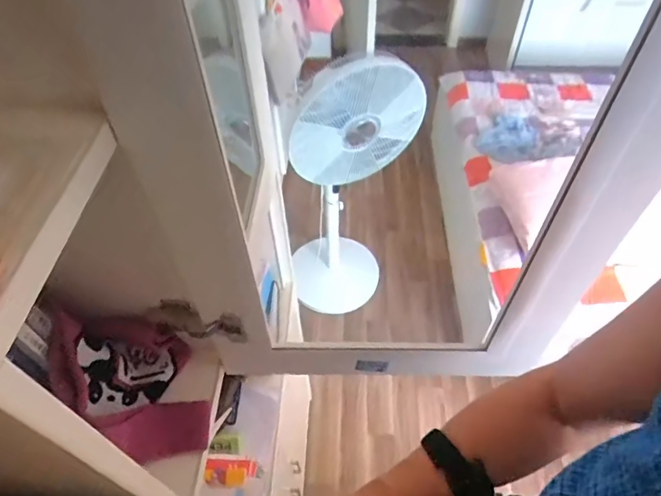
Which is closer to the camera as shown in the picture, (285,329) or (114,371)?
(114,371)

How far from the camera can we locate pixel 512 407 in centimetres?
41.3

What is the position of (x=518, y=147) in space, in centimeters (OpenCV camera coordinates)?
(81.2, -43.1, 195.8)

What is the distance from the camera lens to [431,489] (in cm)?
41.4

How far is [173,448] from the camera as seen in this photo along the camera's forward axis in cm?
50.3

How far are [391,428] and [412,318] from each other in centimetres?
58.2

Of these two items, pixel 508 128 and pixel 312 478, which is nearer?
pixel 312 478

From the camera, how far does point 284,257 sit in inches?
42.59

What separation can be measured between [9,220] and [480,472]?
413mm

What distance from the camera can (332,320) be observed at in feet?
6.939

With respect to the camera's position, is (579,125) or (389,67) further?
(579,125)

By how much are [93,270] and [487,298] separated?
1396mm

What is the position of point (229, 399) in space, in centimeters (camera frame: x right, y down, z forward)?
(-20.2, 30.3, 91.2)

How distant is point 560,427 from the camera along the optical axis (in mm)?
401

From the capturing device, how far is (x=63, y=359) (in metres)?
0.460

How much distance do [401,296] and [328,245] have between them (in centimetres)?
40.0

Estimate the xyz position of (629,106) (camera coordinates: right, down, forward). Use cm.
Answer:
(19.0, -9.0, 28.9)

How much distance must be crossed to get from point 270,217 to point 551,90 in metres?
1.906

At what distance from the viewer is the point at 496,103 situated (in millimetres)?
2237

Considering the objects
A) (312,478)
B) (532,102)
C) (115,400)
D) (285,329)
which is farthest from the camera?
(532,102)

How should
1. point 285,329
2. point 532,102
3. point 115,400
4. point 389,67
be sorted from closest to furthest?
1. point 115,400
2. point 285,329
3. point 389,67
4. point 532,102

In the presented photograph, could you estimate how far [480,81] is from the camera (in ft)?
7.424

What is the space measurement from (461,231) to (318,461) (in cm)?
96.1
